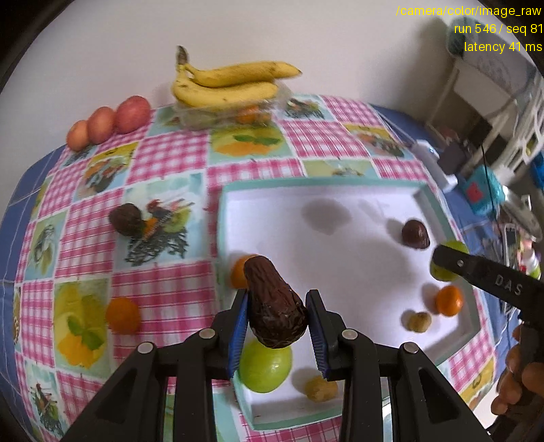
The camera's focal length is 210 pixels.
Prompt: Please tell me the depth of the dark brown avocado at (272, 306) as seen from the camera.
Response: 99 millimetres

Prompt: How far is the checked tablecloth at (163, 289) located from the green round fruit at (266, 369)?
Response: 124 millimetres

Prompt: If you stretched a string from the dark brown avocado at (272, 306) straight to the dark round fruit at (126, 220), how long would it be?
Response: 187 millimetres

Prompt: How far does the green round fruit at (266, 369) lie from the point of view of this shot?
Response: 127 millimetres

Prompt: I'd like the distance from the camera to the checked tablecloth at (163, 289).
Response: 181 millimetres

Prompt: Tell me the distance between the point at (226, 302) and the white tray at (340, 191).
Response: 182 millimetres

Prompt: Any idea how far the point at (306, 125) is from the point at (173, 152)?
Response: 226 millimetres

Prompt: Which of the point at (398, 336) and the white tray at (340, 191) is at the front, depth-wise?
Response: the point at (398, 336)

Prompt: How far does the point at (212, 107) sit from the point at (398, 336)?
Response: 370 millimetres

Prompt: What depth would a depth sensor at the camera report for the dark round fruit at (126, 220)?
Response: 182 millimetres

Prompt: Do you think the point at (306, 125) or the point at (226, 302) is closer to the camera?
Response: the point at (226, 302)

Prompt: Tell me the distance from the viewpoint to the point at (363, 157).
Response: 286 millimetres

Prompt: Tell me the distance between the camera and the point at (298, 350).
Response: 165 millimetres

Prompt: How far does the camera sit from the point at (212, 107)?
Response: 247 millimetres

